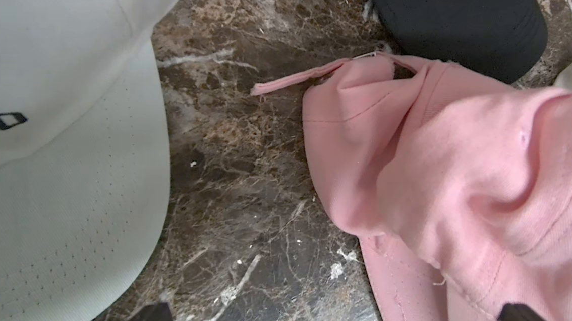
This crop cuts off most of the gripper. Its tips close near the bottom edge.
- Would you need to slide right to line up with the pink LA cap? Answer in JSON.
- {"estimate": true}
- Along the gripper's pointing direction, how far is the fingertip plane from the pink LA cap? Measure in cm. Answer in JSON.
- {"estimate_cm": 4.0}
